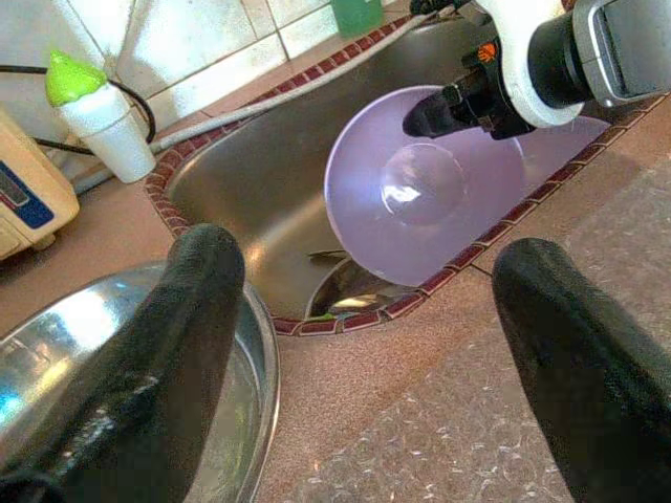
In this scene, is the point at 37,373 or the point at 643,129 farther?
the point at 643,129

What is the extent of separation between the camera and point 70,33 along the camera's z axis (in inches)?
15.89

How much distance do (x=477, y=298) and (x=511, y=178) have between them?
16.8 cm

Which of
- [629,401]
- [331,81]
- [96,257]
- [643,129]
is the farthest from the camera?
[331,81]

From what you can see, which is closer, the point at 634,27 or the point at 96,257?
the point at 634,27

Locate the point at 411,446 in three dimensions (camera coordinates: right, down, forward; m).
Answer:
(0.027, 0.070, 0.151)

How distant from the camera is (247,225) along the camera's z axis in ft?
1.49

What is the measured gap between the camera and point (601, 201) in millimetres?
208

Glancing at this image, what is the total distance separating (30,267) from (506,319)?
35.9cm

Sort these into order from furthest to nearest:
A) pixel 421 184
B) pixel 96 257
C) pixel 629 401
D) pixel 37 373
pixel 421 184 → pixel 96 257 → pixel 37 373 → pixel 629 401

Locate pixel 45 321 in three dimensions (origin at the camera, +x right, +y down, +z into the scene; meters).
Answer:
(-0.146, 0.035, 0.211)

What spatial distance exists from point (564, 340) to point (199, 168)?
395 mm

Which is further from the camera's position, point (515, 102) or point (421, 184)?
point (421, 184)

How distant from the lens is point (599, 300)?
0.07 m

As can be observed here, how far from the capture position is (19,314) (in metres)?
0.29

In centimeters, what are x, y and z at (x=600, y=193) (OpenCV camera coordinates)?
(13.3, -3.0, 21.2)

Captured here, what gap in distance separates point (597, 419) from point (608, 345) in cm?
1.2

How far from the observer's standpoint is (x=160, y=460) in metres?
0.06

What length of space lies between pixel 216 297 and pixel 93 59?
17.81 inches

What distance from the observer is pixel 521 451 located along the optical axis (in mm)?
139

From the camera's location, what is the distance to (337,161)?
12.79 inches

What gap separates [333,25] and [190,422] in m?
0.58

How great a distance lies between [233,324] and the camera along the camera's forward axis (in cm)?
9.3
